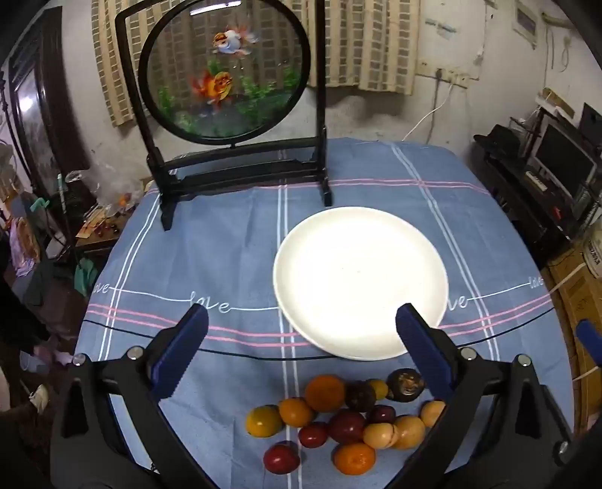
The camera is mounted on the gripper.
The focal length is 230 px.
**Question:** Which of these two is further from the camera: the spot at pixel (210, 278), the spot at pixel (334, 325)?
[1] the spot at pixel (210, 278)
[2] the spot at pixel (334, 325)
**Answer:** [1] the spot at pixel (210, 278)

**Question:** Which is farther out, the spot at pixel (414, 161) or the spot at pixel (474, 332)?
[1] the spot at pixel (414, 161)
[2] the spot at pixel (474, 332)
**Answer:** [1] the spot at pixel (414, 161)

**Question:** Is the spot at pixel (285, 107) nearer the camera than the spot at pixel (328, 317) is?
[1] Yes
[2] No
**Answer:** [2] No

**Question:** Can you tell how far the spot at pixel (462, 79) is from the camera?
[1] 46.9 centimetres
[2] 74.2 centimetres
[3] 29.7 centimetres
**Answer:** [2] 74.2 centimetres

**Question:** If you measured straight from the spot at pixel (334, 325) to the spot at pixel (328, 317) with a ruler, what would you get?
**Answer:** 1.4 centimetres.

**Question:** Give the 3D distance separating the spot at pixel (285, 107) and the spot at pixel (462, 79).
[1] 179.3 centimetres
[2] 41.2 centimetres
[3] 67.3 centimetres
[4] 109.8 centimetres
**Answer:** [4] 109.8 centimetres

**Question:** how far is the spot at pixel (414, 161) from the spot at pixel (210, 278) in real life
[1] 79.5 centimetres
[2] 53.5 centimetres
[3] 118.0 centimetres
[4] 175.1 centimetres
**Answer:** [2] 53.5 centimetres

